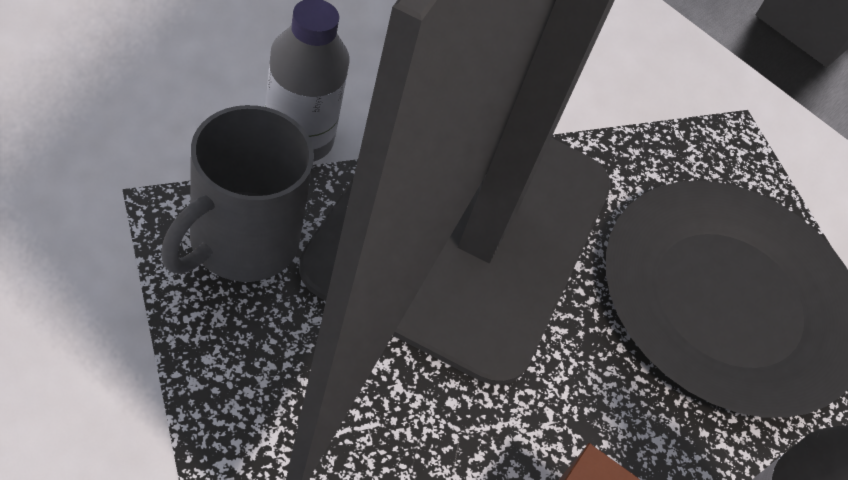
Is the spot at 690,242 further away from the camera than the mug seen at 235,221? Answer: yes
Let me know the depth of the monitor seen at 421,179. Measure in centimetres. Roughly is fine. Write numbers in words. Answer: thirty-eight centimetres
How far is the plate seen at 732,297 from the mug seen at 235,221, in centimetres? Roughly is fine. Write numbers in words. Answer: thirty-seven centimetres
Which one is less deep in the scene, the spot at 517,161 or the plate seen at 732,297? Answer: the spot at 517,161
